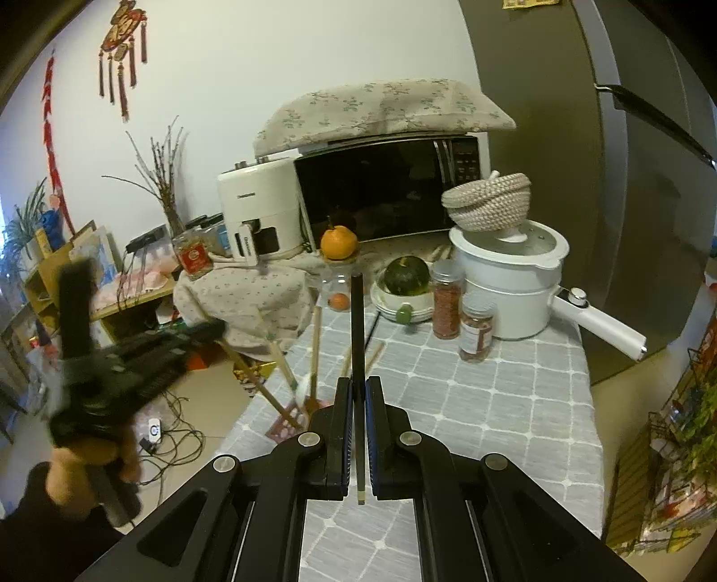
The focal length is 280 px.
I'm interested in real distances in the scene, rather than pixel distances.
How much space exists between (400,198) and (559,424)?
1.863ft

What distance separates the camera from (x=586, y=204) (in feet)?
1.35

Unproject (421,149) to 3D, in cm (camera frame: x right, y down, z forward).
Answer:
(13.8, -37.6, 53.6)

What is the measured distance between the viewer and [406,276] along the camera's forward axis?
0.55 metres

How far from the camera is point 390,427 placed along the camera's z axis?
85 millimetres

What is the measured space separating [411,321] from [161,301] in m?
0.98

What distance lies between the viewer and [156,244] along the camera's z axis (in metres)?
0.92

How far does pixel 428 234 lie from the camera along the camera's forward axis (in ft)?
2.22

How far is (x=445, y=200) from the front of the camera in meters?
0.47

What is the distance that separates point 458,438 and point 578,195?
1.866ft

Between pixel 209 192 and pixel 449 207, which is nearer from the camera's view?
pixel 449 207

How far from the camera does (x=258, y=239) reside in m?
0.70

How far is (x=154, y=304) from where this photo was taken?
0.90 m

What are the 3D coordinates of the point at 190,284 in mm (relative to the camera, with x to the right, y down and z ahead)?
(-538, -98, 752)

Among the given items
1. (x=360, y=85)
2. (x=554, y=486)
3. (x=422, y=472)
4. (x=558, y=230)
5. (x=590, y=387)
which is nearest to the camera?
(x=422, y=472)

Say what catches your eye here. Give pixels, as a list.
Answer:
- black chopstick (356, 331)

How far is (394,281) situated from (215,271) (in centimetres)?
56.0

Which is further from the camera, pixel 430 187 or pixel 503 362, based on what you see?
pixel 430 187
